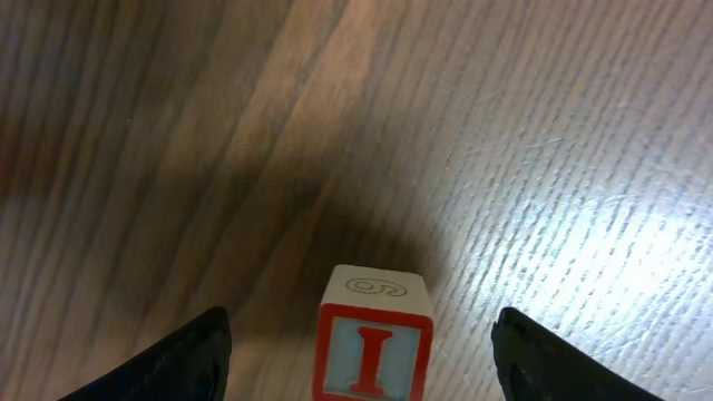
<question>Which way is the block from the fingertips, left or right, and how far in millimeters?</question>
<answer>5 millimeters to the right</answer>
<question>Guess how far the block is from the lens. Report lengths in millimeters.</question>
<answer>92 millimeters</answer>
